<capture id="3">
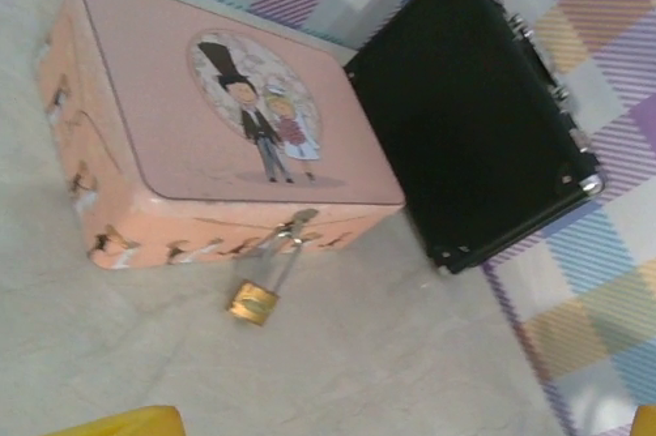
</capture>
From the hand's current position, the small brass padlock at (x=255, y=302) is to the left.
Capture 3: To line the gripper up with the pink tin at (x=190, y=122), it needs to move 135 millimeters left.
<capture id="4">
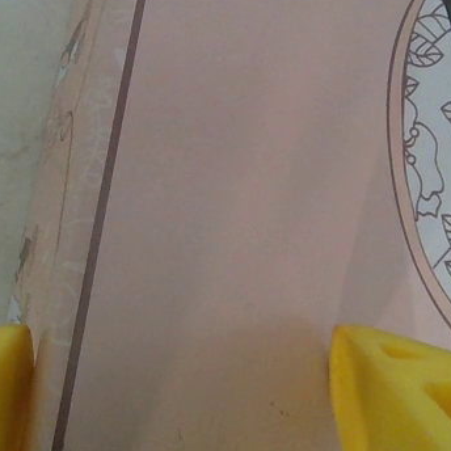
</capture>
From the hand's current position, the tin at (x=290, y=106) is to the right.
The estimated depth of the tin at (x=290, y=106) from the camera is 100 millimeters.
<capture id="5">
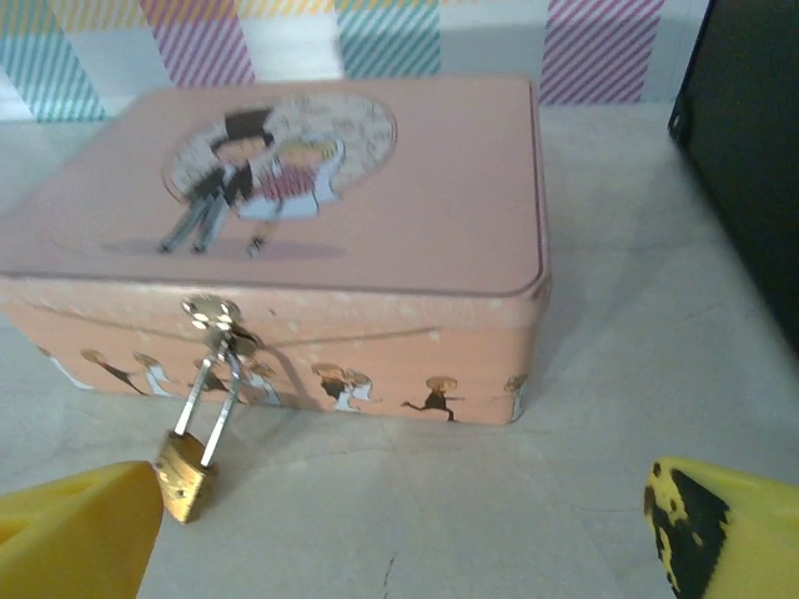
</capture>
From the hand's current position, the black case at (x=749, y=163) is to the right.
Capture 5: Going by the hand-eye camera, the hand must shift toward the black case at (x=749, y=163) up.
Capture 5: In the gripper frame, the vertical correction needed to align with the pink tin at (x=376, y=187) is 23 millimeters up.
